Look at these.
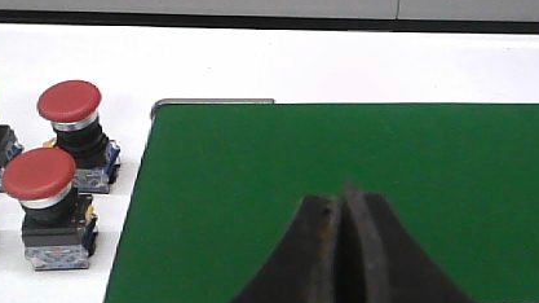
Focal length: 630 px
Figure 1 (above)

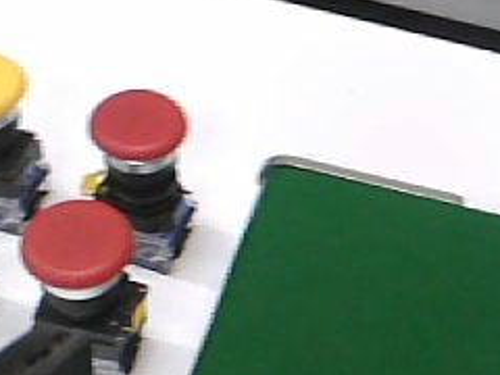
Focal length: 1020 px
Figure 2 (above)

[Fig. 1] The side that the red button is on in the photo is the left.
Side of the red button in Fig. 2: left.
